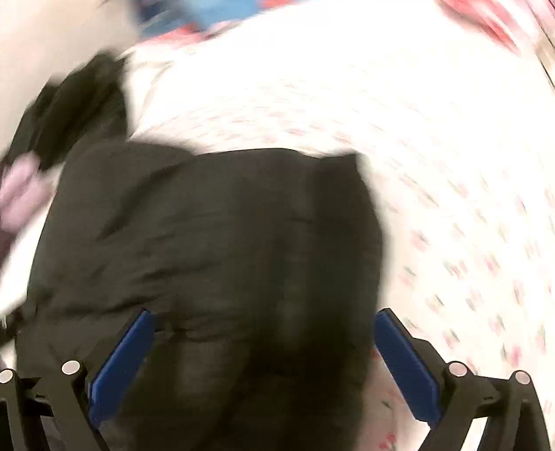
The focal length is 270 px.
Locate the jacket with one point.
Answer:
(210, 256)

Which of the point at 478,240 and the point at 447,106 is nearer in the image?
the point at 478,240

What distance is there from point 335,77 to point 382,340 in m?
0.40

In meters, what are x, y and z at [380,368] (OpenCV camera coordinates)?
(0.069, 0.093, 0.151)

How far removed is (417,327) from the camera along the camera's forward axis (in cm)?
16.4

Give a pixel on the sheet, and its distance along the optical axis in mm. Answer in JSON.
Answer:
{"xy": [483, 212], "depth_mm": 182}

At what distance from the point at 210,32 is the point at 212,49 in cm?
16.2

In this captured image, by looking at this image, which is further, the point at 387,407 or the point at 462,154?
the point at 462,154

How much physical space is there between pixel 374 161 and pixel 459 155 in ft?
0.30

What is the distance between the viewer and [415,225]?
20.7 cm

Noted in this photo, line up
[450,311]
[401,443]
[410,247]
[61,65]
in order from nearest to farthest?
[401,443], [450,311], [410,247], [61,65]

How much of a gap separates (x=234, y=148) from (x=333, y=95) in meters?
0.16

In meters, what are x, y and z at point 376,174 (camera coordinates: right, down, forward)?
(0.097, -0.050, 0.249)

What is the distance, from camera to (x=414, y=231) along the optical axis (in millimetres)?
204

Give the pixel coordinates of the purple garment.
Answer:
(16, 194)

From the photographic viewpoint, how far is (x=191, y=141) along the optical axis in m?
0.43

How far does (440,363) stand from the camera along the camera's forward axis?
0.07m

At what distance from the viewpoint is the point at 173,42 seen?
2.181 feet

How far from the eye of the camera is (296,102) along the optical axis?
373 millimetres

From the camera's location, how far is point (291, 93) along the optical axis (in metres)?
0.39
